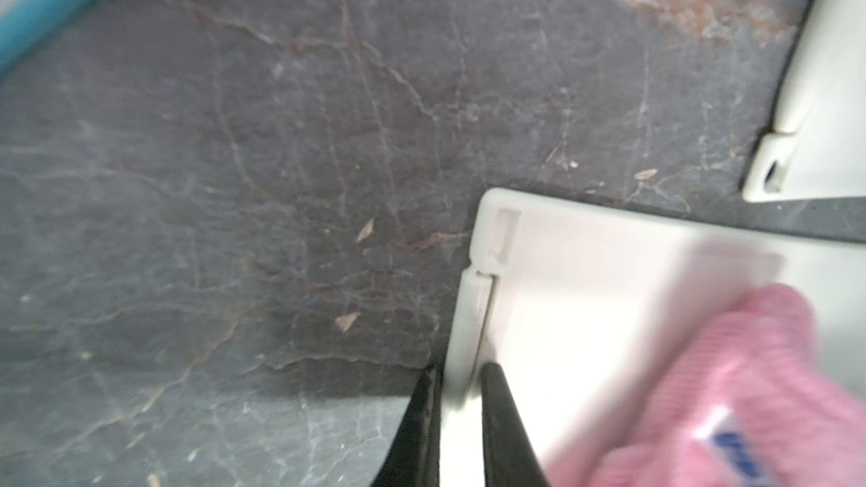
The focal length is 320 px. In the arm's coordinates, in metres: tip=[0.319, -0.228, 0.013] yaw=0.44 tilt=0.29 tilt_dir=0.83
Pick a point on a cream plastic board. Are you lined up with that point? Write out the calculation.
Cream plastic board: at (834, 149)
Going straight down, the gripper lands at: (457, 387)
Offset right in the picture ~ 0.119 m
Offset up in the picture ~ 0.061 m
Picture right, in the arm's axes = (cos(yaw), sin(yaw)) = (cos(0.44), sin(0.44)) = (0.905, 0.426)
Picture up, in the arm's axes = (-sin(yaw), cos(yaw)) = (-0.426, 0.905)
Move = offset right * picture right + offset up * picture up = 0.119 * (0.905, 0.426) + 0.061 * (-0.426, 0.905) = (0.082, 0.106) m
Target = tip + move = (0.319, -0.228) + (0.082, 0.106) = (0.401, -0.122) m
Length of the move = sqrt(0.082**2 + 0.106**2) = 0.134 m
Lined up (within 0.02 m)? 0.134 >= 0.02, so no
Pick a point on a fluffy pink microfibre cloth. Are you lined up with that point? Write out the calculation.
Fluffy pink microfibre cloth: at (768, 400)
Going straight down, the gripper lands at: (457, 387)
Offset right in the picture ~ 0.090 m
Offset up in the picture ~ -0.005 m
Picture right, in the arm's axes = (cos(yaw), sin(yaw)) = (cos(0.44), sin(0.44)) = (0.905, 0.426)
Picture up, in the arm's axes = (-sin(yaw), cos(yaw)) = (-0.426, 0.905)
Move = offset right * picture right + offset up * picture up = 0.090 * (0.905, 0.426) + (-0.005) * (-0.426, 0.905) = (0.084, 0.034) m
Target = tip + move = (0.319, -0.228) + (0.084, 0.034) = (0.403, -0.194) m
Length of the move = sqrt(0.084**2 + 0.034**2) = 0.091 m
Lined up (within 0.02 m)? 0.091 >= 0.02, so no
